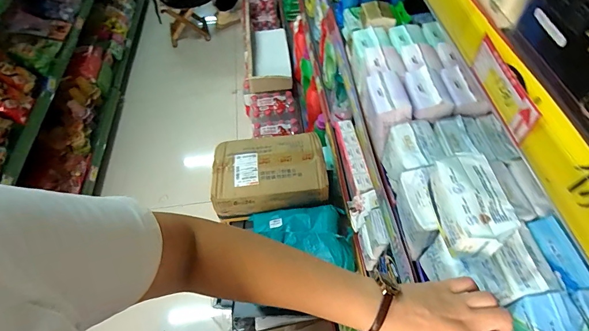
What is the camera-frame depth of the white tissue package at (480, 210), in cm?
43.2
